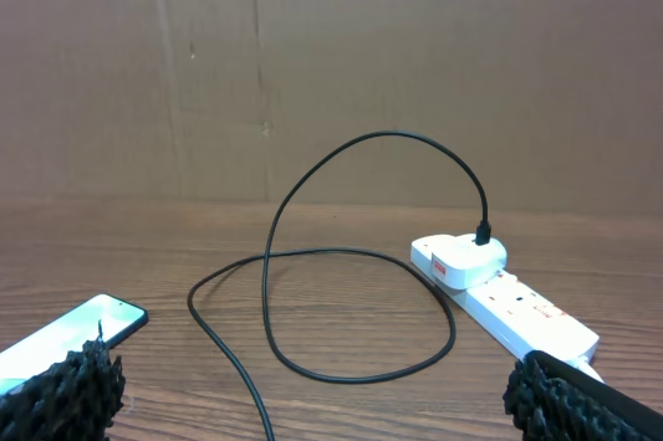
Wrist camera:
### Measure the sideways offset of the phone located at (42, 349) from the jaws. In millimeters, please. Leave out the unit. Use signs: + is right.
-248

### Tell me the along-axis distance from the gripper's tips to the phone located at (42, 349). In millimeters, please. Leave out the unit.
198

